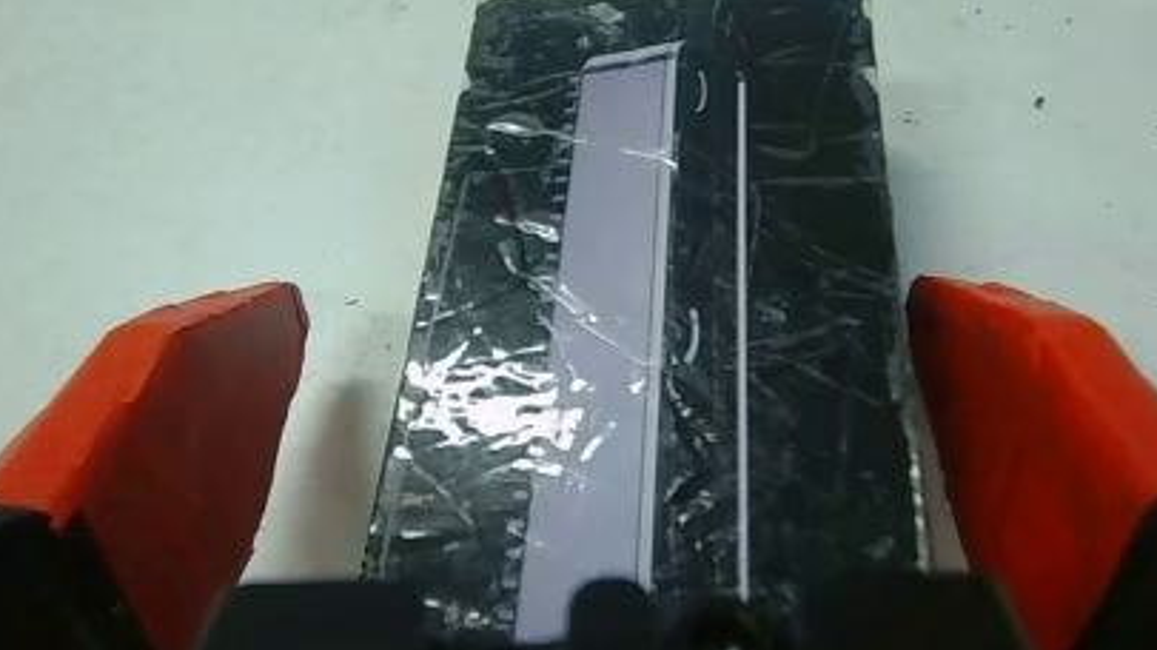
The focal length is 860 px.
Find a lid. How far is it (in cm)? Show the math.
Pixel: (651, 329)
Edges: (415, 323), (902, 291)
Apparent span = √((902 − 415)² + (323 − 291)²) = 488 px
Physical span ≈ 6.3 cm
Depth = focal length × physical span / apparent span = 860 × 6.3 / 488 = 11.1 cm
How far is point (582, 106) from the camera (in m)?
0.13
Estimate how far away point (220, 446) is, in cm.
10.0
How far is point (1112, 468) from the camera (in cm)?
7.8
